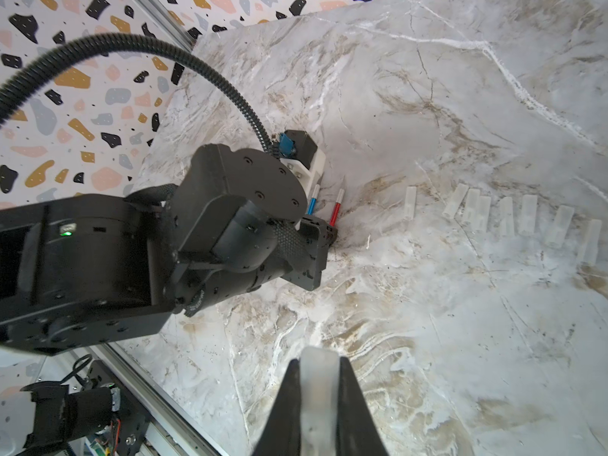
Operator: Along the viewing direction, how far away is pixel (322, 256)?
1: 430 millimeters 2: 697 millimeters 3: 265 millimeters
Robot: 3: 265 millimeters
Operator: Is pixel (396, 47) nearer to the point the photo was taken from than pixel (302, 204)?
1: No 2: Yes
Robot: 1: No
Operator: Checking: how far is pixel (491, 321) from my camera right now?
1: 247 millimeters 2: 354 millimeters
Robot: 1: 247 millimeters
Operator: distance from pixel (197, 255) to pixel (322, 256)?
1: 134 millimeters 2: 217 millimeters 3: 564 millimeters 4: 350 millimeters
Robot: 1: 134 millimeters
